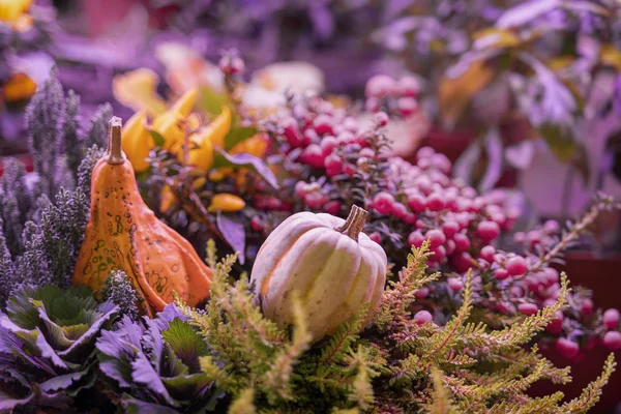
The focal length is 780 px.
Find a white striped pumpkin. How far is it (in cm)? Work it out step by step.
Pixel: (320, 270)
Endpoints: (253, 281), (386, 260)
Span in the image = sqrt((386 - 253)^2 + (281 - 260)^2) = 135 px
Real span: about 8.0 cm
Depth = focal length * real span / span in the image = 780 * 8.0 / 135 = 46.2 cm
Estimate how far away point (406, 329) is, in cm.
47.6
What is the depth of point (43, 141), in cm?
56.8
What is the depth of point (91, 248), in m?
0.511
